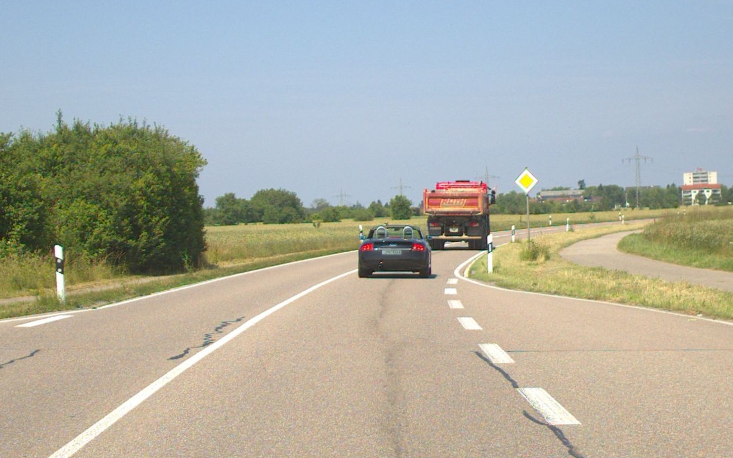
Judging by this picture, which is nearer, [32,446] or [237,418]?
[32,446]

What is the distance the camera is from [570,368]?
19.4 meters

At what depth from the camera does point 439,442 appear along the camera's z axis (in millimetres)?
12976

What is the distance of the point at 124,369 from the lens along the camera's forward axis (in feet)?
61.5

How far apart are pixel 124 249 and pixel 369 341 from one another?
152ft

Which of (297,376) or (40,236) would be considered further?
(40,236)

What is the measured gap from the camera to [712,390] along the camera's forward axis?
664 inches

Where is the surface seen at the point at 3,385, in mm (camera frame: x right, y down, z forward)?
(-3224, 1380, 16992)

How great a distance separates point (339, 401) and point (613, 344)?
25.7 feet

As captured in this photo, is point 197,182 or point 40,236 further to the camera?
point 197,182

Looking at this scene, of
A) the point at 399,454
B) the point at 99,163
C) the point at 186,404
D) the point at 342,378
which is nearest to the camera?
the point at 399,454

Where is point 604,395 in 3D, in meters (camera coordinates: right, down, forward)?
(2.06, 1.43, 16.54)

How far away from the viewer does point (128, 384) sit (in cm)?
1723

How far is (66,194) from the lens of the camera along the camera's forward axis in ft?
211

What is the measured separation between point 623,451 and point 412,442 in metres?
1.43

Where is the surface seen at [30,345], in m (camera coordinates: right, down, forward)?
(-4.00, 1.38, 22.82)

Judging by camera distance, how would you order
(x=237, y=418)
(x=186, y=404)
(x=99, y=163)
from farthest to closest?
(x=99, y=163) > (x=186, y=404) > (x=237, y=418)

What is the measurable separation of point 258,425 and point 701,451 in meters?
3.32

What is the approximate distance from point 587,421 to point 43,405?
14.2 feet

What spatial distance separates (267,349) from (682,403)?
22.9ft

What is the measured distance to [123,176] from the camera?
70.1 m

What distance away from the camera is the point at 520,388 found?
679 inches

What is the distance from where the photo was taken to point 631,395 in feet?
54.0
